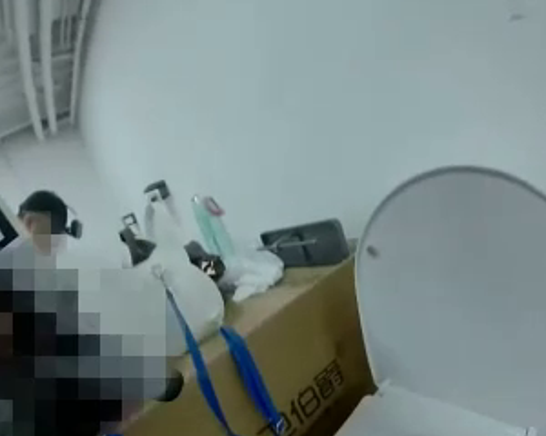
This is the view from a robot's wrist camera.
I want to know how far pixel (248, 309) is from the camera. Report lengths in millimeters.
Roughly 564 millimeters.
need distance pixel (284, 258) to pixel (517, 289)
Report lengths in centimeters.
It comes to 59.3 centimeters.
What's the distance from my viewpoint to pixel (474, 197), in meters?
The camera is 0.303 meters from pixel (474, 197).
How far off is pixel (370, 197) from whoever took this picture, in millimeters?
689 millimeters from the camera.
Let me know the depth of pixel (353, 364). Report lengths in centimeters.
I'd say 61.3 centimeters.
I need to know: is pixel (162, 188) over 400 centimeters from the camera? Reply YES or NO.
NO
